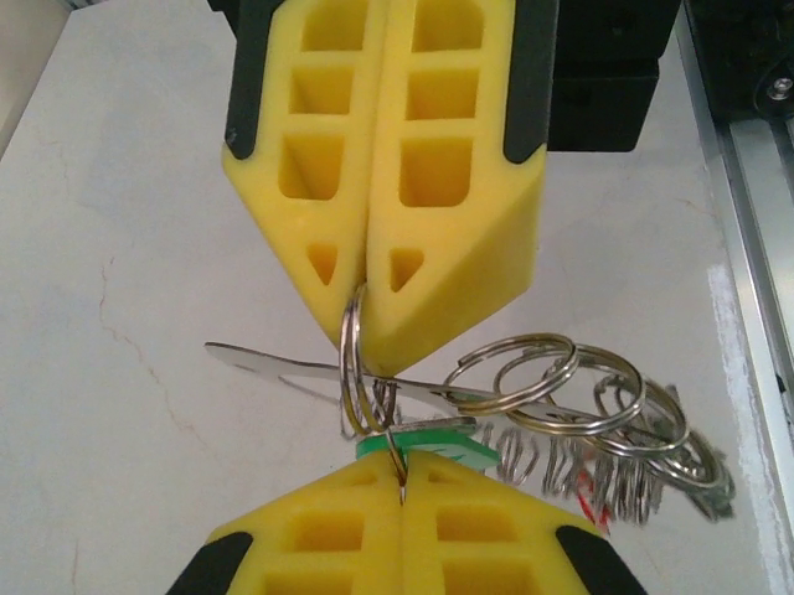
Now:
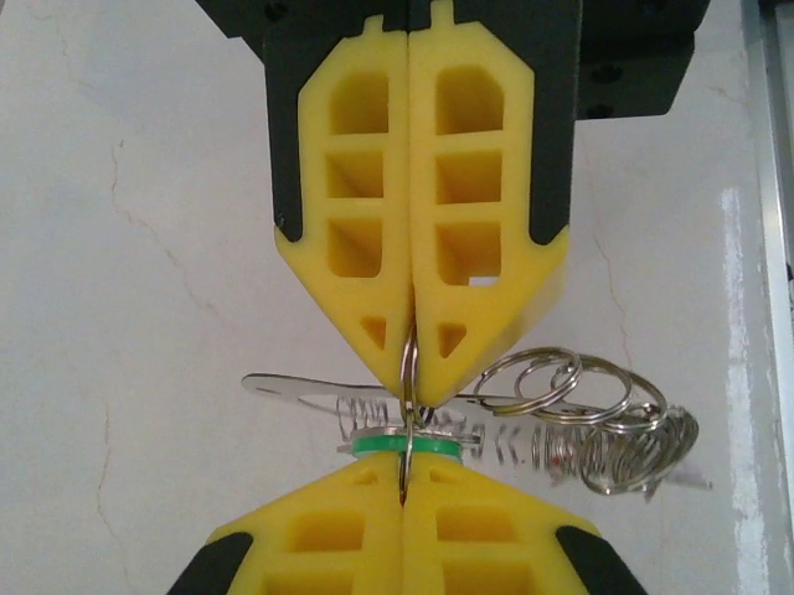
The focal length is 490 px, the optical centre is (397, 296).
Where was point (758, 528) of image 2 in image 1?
out of view
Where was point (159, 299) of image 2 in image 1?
[140, 416]
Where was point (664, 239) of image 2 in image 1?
[648, 350]
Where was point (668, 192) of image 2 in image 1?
[647, 302]
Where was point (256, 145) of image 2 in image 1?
[242, 258]
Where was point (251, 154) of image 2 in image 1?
[237, 267]
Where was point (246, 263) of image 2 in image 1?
[229, 378]
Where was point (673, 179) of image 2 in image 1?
[651, 288]
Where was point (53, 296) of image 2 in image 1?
[34, 414]
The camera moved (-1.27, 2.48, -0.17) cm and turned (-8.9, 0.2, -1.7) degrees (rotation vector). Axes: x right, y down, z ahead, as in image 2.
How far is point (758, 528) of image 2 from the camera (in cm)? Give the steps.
Match in image 1: out of view, so can't triangulate
Estimated depth ≈ 23.1 cm
